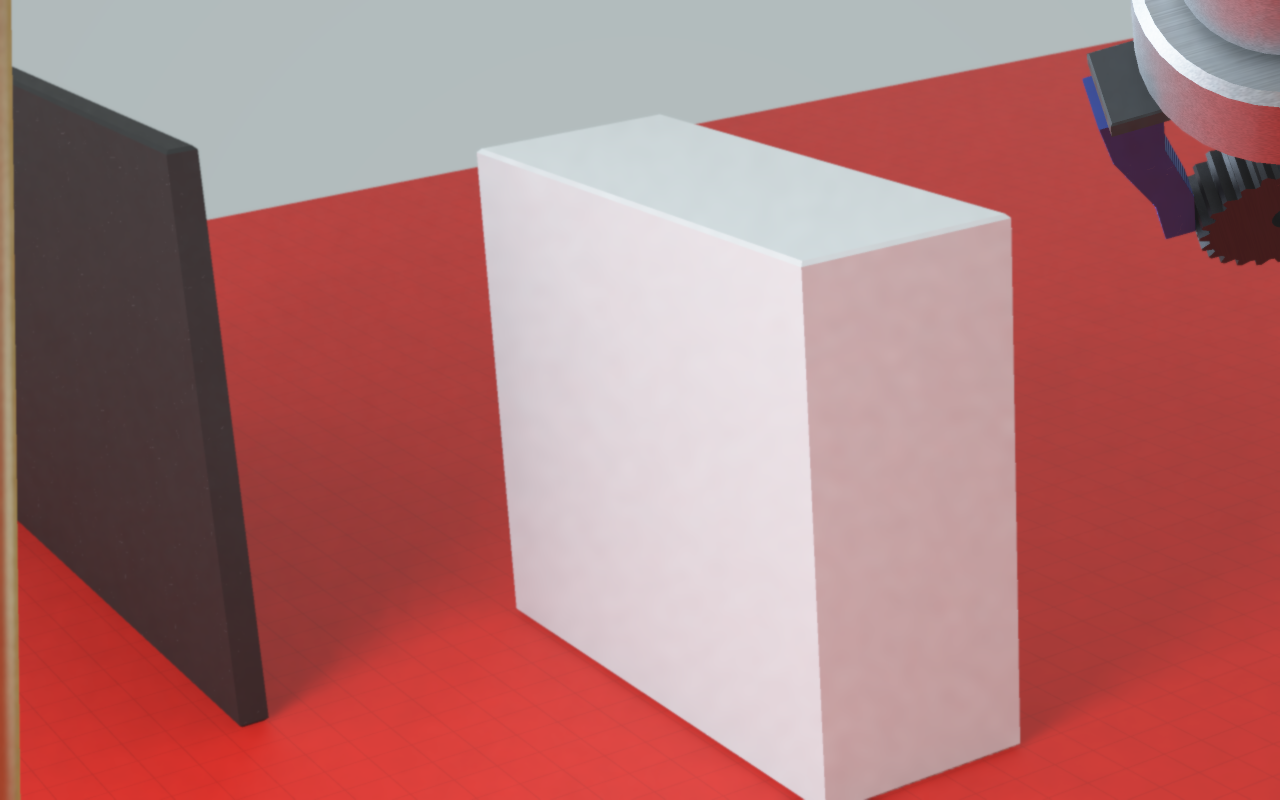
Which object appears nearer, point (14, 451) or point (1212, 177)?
point (14, 451)

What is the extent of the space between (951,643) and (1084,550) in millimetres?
589

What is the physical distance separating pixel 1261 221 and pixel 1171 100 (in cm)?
9.4

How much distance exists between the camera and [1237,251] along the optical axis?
677 mm

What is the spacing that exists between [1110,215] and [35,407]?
2051mm

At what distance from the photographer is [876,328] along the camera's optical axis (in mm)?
2235

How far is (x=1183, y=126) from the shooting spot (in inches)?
23.12

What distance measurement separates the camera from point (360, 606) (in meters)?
2.901

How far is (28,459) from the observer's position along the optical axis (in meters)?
3.116

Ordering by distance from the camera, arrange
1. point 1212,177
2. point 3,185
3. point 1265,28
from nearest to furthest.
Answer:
point 3,185 → point 1265,28 → point 1212,177

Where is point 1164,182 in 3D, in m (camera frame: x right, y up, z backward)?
(0.135, 0.056, -0.639)

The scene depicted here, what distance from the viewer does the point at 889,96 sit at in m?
5.364

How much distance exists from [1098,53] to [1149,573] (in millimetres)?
2304

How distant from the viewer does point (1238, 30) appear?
1.815ft

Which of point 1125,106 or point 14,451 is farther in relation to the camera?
point 1125,106

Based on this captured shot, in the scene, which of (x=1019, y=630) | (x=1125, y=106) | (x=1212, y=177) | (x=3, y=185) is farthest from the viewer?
(x=1019, y=630)

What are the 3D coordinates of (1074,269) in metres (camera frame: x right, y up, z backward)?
(0.704, 0.211, -4.025)

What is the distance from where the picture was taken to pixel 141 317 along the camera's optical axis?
102.00 inches

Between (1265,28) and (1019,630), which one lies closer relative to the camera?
(1265,28)

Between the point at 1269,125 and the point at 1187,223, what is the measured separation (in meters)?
0.099

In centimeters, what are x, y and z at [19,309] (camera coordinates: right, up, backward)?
(-74.9, 10.9, -299.7)

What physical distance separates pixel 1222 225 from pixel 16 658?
452 millimetres

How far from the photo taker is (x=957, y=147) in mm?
4877
